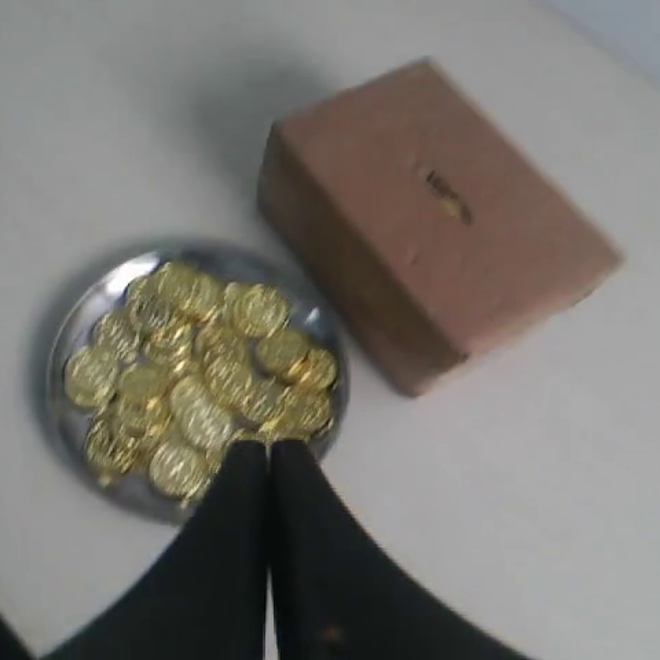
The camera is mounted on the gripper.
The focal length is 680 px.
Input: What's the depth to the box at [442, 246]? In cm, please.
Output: 41.8 cm
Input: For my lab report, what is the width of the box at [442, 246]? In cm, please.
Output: 16.2 cm
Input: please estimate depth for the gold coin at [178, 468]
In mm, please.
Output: 444 mm
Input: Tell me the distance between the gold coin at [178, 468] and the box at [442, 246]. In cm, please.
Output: 22.0 cm
